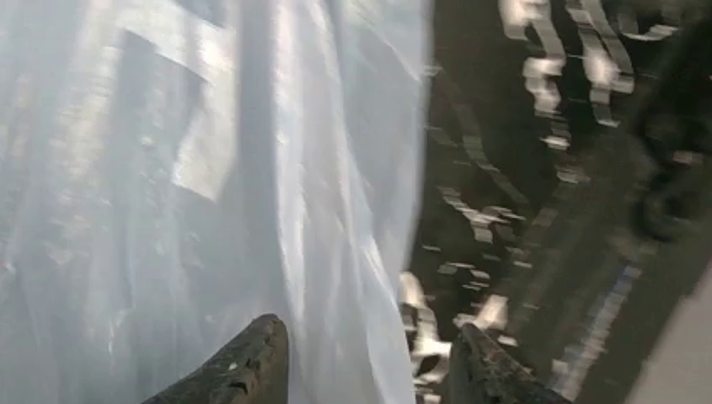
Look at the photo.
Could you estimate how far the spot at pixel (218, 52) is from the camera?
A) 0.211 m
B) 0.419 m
A
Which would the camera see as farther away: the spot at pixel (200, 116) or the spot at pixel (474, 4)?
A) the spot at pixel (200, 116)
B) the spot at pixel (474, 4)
B
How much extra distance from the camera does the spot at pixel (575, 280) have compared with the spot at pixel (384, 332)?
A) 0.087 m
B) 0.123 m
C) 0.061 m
A
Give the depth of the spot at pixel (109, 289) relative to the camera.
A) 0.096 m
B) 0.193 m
B
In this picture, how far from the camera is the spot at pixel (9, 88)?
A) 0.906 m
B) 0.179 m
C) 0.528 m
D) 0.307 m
B
